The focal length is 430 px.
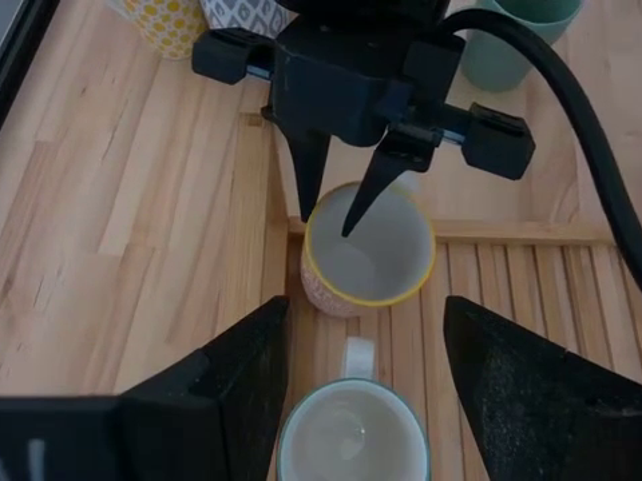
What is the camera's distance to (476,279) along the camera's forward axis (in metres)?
0.386

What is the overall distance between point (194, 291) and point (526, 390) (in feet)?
1.121

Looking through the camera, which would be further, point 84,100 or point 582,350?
point 84,100

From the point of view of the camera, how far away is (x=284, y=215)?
13.76 inches

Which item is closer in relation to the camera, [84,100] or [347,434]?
[347,434]

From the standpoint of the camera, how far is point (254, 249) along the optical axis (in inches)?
8.93

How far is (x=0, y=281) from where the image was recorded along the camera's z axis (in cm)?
37.9

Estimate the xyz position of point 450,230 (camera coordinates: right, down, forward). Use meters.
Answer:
(0.117, -0.009, 0.388)

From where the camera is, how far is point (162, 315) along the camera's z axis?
37.1cm

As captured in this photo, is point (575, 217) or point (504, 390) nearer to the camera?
point (504, 390)

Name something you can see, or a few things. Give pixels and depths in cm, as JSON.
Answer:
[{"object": "blue-patterned mug", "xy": [353, 428], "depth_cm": 24.9}]

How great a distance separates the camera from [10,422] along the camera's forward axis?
0.035 metres

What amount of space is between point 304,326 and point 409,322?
0.091 m

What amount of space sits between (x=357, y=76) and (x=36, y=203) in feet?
1.203

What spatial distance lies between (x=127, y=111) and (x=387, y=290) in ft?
1.092

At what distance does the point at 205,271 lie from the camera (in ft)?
1.264

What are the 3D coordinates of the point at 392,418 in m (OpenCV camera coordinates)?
(0.042, 0.104, 0.250)

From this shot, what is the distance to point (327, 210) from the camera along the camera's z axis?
11.26 inches
